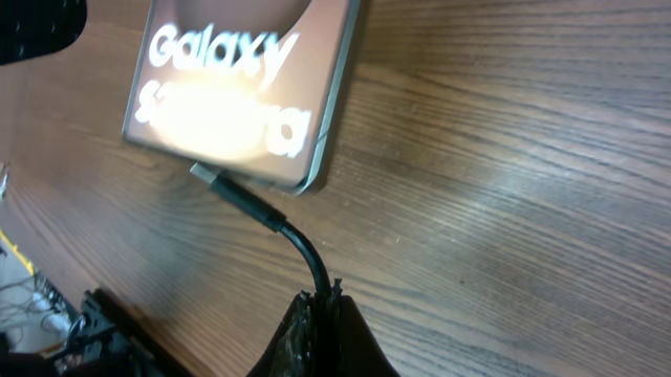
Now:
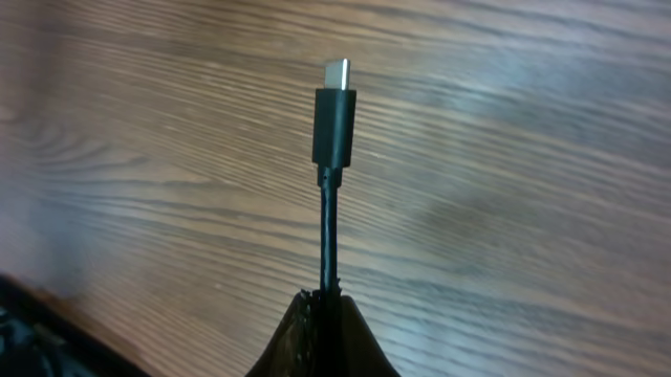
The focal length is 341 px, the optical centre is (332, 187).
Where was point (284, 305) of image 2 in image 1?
hidden
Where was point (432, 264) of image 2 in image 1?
[492, 335]
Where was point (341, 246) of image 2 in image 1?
[416, 309]
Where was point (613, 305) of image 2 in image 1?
out of view
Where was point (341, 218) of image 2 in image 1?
[417, 285]
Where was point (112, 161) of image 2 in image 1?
[227, 212]
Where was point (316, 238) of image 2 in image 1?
[394, 299]
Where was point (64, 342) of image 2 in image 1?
[153, 357]
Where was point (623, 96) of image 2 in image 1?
[654, 225]
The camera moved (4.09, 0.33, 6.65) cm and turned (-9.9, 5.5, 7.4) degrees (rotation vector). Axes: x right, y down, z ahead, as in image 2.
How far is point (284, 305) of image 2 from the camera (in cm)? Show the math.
Same point in image 1: hidden, so can't triangulate
Estimated depth ~ 23.8 cm
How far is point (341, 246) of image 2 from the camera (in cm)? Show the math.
Same point in image 1: (416, 309)
Lens distortion: small
Corrected for the turn = (416, 309) rotated by (9.9, -5.5, -7.4) degrees = (390, 235)
Disparity in x = 390 - 341 = 49 px
Pixels from centre = 390 - 332 = 58 px
Depth = (focal length * move right - pixels from centre * move ahead) / disparity = (341 * 4.09 - 58 * 6.65) / 49 = (1394.69 - 385.7) / 49 = 1008.99 / 49 = 20.6 cm
